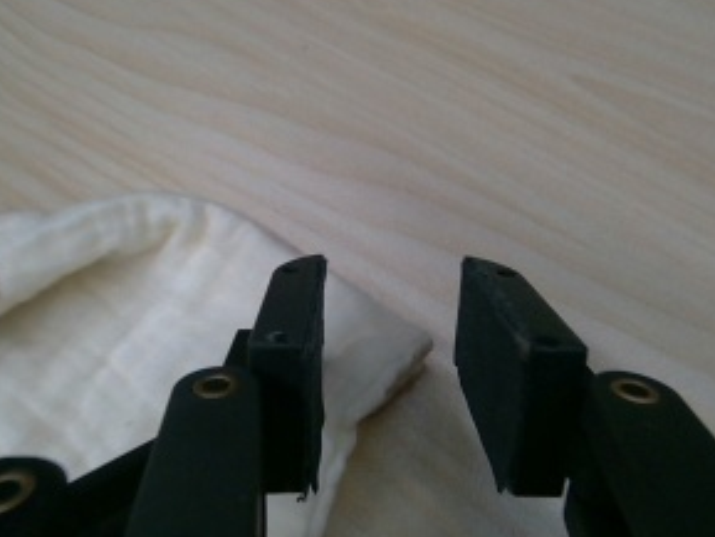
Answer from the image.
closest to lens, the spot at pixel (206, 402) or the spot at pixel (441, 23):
the spot at pixel (206, 402)
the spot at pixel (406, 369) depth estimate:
4.6 inches
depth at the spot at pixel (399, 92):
6.6 inches
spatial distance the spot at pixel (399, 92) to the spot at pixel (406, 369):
3.6 inches
